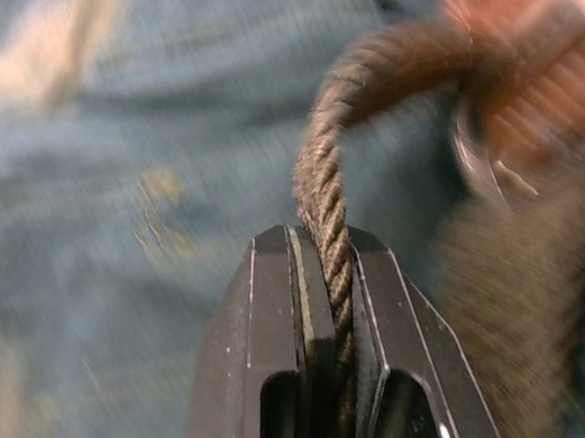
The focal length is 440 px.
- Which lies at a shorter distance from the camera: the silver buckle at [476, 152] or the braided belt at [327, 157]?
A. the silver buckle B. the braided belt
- B
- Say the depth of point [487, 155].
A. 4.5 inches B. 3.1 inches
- A
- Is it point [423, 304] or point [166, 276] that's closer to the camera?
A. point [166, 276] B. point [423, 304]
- B
